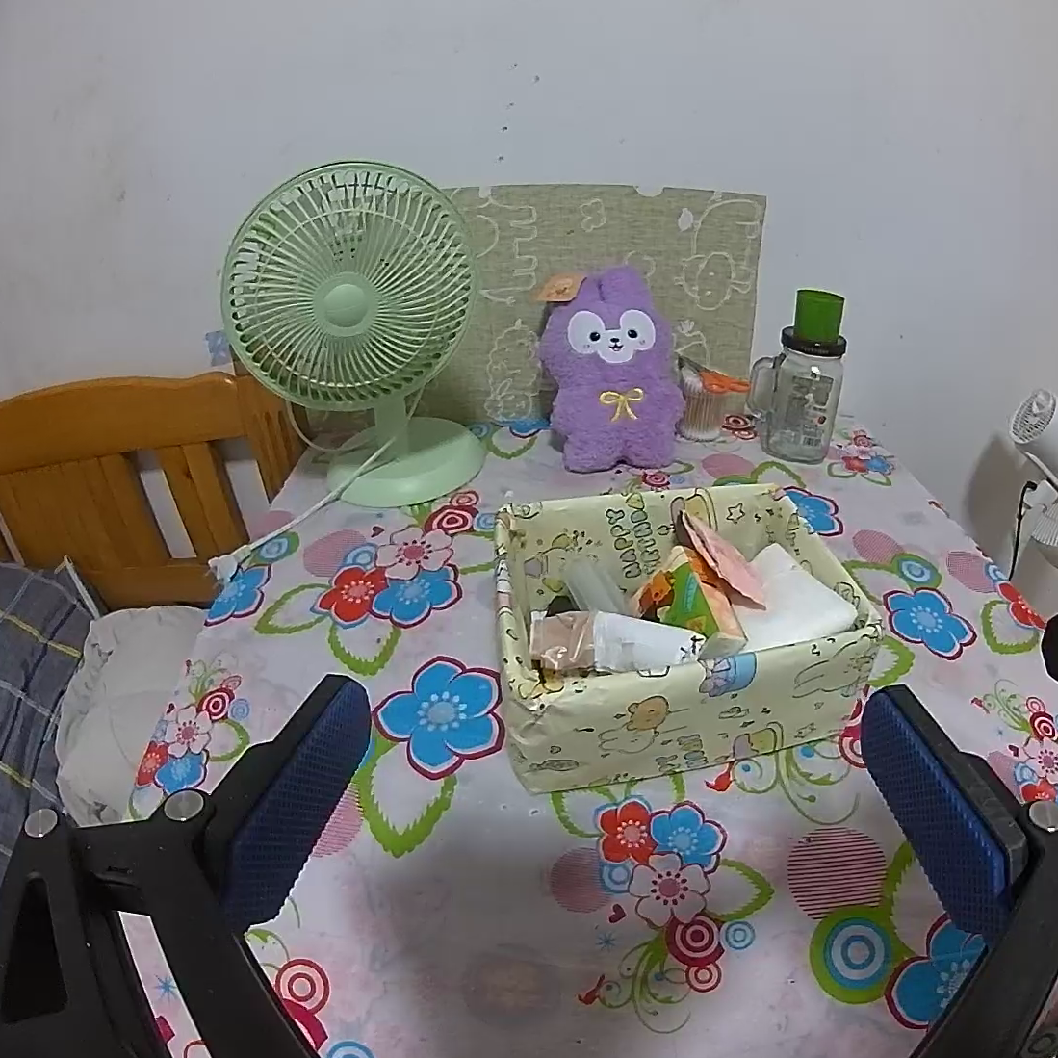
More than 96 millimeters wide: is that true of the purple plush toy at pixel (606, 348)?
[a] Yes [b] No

a

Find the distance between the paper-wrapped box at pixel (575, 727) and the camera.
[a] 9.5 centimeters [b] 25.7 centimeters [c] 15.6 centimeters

b

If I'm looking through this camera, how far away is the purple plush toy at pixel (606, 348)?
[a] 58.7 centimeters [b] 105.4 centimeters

a

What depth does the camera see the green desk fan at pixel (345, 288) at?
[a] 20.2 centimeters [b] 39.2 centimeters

b

